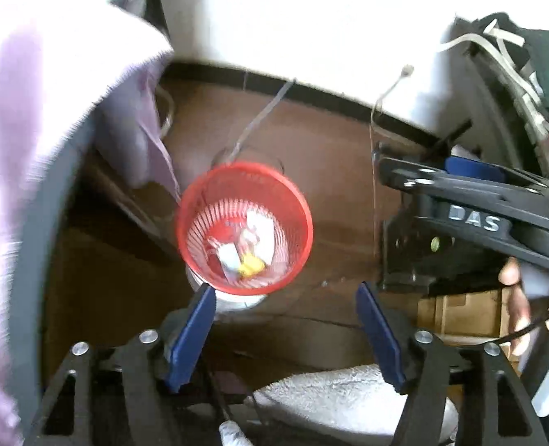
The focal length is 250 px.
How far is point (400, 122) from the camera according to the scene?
100.3 cm

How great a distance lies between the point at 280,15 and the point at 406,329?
905 millimetres

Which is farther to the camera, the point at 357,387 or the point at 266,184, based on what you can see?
the point at 266,184

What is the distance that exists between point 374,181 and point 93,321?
3.875 ft

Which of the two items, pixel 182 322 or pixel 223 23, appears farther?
pixel 223 23

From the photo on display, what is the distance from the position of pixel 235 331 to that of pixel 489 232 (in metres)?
0.745

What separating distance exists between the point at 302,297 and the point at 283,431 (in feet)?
1.907

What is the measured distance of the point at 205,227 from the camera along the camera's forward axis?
49.7 cm

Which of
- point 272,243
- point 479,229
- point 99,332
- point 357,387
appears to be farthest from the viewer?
point 99,332

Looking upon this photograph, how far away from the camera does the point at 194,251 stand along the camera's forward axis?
1.366 feet

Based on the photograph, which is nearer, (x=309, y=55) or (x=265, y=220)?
(x=265, y=220)

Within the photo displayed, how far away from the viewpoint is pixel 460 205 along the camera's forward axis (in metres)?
0.089

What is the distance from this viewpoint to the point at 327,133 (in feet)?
3.300

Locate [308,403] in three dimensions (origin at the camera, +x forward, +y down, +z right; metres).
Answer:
(0.228, 0.201, 0.035)

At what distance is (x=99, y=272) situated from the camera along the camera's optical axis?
689 millimetres

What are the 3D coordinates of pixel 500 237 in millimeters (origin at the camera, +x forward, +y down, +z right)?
(70, 6, 89)

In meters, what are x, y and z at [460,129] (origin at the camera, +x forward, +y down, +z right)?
(0.741, -0.368, 0.722)

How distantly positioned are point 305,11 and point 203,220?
72.1 cm

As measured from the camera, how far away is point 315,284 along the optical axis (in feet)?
2.639

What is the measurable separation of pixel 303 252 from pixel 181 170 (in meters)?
0.624

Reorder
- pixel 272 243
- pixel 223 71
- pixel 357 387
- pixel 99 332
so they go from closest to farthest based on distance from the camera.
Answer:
pixel 357 387
pixel 272 243
pixel 99 332
pixel 223 71

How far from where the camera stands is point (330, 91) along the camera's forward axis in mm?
929

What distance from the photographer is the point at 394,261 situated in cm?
78.0
